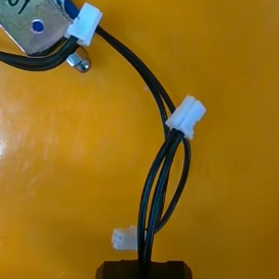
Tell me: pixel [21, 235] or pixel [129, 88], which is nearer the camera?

pixel [129, 88]

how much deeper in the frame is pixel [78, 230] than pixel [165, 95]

29 millimeters

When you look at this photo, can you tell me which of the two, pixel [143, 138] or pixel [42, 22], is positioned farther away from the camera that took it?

pixel [143, 138]

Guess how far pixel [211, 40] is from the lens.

107 millimeters

